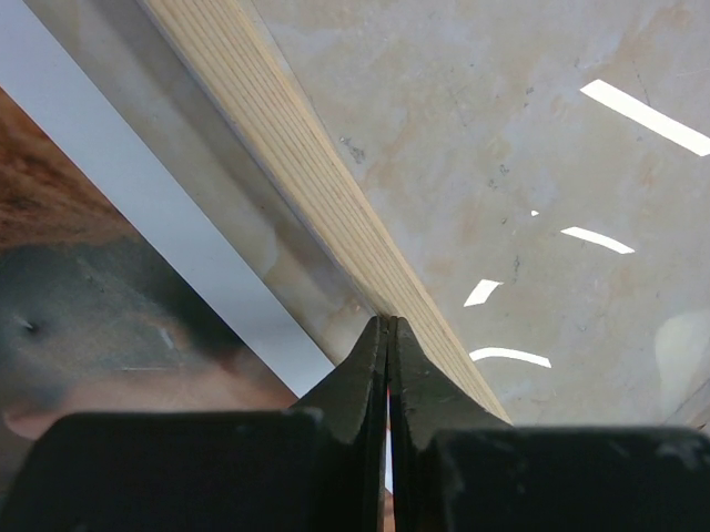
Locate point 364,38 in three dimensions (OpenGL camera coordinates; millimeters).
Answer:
(3, 67, -141)

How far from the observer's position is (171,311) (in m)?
0.141

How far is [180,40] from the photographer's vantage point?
0.121m

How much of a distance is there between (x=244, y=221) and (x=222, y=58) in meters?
0.045

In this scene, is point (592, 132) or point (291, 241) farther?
point (592, 132)

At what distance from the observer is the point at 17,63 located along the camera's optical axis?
0.113 meters

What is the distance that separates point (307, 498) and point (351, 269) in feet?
0.381

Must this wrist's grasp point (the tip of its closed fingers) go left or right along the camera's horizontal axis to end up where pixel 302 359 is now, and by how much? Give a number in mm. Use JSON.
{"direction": "left", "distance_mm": 28}

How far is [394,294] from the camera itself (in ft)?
0.491

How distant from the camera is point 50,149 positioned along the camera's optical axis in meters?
0.120

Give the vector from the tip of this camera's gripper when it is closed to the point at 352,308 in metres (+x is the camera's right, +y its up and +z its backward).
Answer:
(-0.011, 0.005, -0.017)

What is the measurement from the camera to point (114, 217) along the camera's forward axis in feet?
0.424

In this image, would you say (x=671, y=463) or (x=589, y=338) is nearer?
(x=671, y=463)

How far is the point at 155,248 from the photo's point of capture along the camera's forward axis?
0.135 metres

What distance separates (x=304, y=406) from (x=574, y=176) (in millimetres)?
150

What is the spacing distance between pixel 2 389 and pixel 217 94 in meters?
0.097

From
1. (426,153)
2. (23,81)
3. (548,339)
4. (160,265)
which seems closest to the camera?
(23,81)

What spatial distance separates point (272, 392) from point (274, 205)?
0.201ft

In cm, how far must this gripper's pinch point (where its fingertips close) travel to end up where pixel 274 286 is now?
3.9

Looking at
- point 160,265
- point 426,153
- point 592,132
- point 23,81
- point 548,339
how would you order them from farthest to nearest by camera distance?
point 548,339 → point 592,132 → point 426,153 → point 160,265 → point 23,81

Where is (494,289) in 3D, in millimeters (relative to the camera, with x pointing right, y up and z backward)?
(55, -9, -185)

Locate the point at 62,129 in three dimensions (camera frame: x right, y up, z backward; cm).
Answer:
(-7.0, 3.3, -11.9)

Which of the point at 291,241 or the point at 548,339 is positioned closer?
the point at 291,241

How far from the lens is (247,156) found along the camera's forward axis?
14.0 centimetres

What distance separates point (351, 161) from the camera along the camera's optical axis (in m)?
0.151

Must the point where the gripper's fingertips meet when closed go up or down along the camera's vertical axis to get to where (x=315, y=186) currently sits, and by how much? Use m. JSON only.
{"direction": "up", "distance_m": 0.041}

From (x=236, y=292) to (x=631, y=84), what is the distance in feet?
0.544
